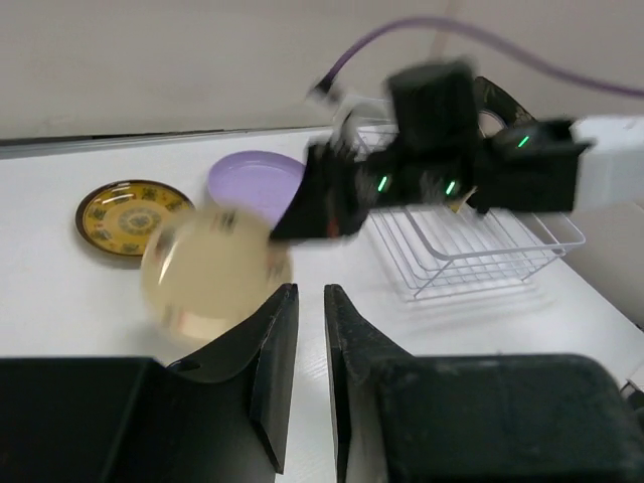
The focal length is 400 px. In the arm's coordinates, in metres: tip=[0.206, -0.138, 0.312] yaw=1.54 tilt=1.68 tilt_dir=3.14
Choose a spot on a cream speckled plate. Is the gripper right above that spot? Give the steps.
Cream speckled plate: pixel (211, 267)
Spot straight below the gripper: below the picture
Offset right in the picture ≈ -0.059 m
Offset up in the picture ≈ 0.174 m
Picture right, in the arm's axes = (cos(yaw), sin(yaw)) = (cos(1.54), sin(1.54)) = (0.031, 1.000)
Picture up, in the arm's axes = (-sin(yaw), cos(yaw)) = (-1.000, 0.031)
Move = offset right × picture right + offset up × picture up = -0.059 × (0.031, 1.000) + 0.174 × (-1.000, 0.031) = (-0.176, -0.054) m
Goal = tip + move = (0.206, -0.138) + (-0.176, -0.054) = (0.030, -0.192) m
Distance to move = √((-0.176)² + (-0.054)²) = 0.184 m
Lined up (within 0.02 m)? 0.184 ≥ 0.02, so no
